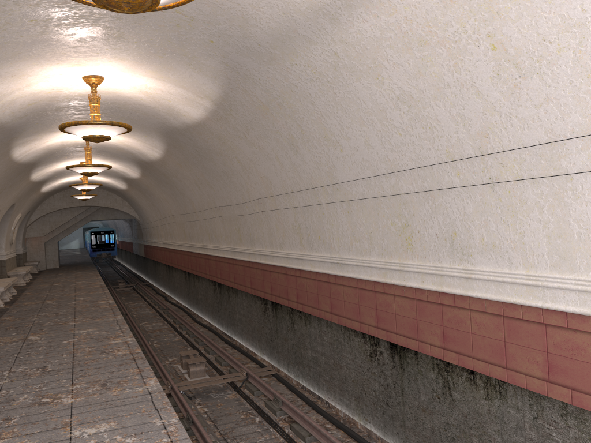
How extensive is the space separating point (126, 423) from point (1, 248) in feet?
52.8

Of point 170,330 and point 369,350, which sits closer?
point 369,350

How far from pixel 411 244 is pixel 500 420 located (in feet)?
5.97

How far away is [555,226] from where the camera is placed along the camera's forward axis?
370cm

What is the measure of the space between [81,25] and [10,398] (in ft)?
13.5

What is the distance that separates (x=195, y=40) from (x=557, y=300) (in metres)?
4.53

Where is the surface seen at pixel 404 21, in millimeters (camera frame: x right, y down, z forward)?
(829, -1523, 3898)

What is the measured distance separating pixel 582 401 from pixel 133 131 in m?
9.85

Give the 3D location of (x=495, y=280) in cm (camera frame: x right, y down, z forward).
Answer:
(167, 49, 427)

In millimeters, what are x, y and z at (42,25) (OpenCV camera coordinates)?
(-2642, -2056, 5356)

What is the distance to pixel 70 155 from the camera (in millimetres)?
14514

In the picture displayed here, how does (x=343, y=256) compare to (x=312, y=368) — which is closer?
(x=343, y=256)

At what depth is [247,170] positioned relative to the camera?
896 cm

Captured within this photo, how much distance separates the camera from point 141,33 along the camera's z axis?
5.84 metres

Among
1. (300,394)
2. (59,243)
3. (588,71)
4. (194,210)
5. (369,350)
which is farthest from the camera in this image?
(59,243)

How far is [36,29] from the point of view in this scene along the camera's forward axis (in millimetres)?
5421

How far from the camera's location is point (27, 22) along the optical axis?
5.17 meters

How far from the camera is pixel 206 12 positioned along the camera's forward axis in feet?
16.7

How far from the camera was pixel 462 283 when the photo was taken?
4.66m

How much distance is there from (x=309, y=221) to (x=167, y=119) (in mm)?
3665

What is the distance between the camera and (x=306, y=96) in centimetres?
573

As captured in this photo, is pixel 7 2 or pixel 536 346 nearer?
pixel 536 346

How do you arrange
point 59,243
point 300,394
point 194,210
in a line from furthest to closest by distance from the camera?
1. point 59,243
2. point 194,210
3. point 300,394
